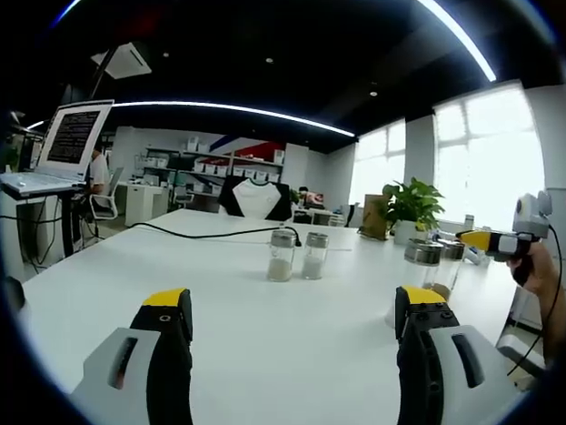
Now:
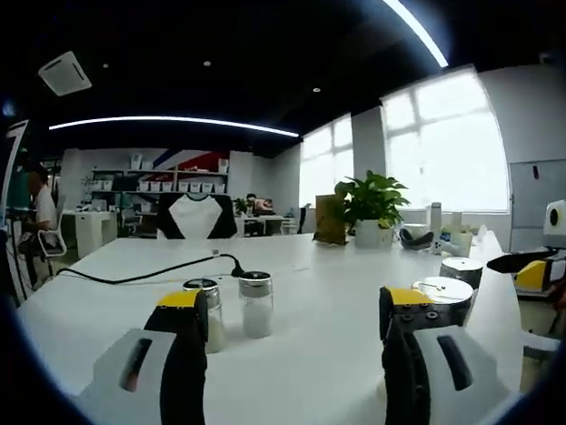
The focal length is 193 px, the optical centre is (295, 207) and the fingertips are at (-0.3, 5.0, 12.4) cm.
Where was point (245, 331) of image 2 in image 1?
[302, 274]
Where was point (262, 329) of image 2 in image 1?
[314, 273]
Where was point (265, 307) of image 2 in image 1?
[319, 260]
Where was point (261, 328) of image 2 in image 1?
[314, 272]
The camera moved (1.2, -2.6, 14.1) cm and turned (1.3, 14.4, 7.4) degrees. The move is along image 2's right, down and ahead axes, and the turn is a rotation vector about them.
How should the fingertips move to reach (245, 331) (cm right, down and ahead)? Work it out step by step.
In image 1: (302, 274)
Lens distortion: too large to triangulate
Depth by eye ~ 22.1 cm
Right of the camera ~ -6.9 cm
Down from the camera ~ 17.3 cm
From the fingertips = (right, down, depth) - fingertips = (-6.9, 17.3, 22.1) - (-0.3, 5.0, 12.4) = (-6.6, 12.3, 9.7) cm
Would the fingertips close on that exact spot? no
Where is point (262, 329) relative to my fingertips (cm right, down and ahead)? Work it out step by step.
In image 1: (314, 273)
Lens distortion: too large to triangulate
Depth by eye ~ 21.9 cm
Right of the camera ~ -4.5 cm
Down from the camera ~ 16.5 cm
From the fingertips = (right, down, depth) - fingertips = (-4.5, 16.5, 21.9) - (-0.3, 5.0, 12.4) = (-4.2, 11.5, 9.5) cm
Would the fingertips close on that exact spot? no
